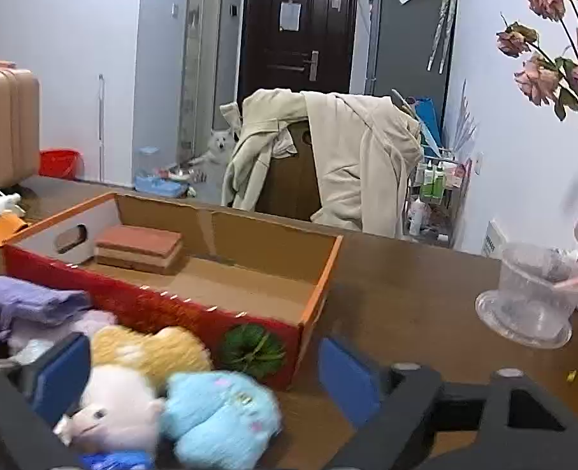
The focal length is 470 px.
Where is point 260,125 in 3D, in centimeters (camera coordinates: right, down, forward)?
(-7.7, -30.9, 131.7)

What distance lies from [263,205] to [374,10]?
2173 millimetres

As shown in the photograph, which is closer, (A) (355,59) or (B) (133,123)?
(B) (133,123)

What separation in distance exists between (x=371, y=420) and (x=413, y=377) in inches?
0.78

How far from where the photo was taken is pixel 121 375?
31.7cm

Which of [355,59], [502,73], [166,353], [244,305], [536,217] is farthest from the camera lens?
[355,59]

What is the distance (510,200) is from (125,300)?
1.33 metres

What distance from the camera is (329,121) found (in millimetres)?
1287

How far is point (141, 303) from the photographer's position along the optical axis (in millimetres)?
412

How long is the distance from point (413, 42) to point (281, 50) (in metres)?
2.11

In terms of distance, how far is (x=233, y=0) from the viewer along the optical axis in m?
4.34

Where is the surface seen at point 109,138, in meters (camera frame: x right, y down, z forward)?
(-1.193, -0.657, 2.979)

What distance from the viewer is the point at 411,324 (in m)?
0.55

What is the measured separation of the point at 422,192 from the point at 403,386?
6.749 feet

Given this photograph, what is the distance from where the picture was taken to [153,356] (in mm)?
347

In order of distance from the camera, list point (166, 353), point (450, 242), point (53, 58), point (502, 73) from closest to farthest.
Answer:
point (166, 353)
point (502, 73)
point (450, 242)
point (53, 58)

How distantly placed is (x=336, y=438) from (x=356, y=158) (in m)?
1.00

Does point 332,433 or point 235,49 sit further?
point 235,49

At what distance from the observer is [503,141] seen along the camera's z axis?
156.2 centimetres

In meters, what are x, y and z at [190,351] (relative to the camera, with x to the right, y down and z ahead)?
(-0.078, 0.094, 0.367)

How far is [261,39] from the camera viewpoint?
465.3 cm

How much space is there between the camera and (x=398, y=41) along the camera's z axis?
9.503ft

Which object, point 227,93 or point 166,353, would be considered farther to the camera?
point 227,93
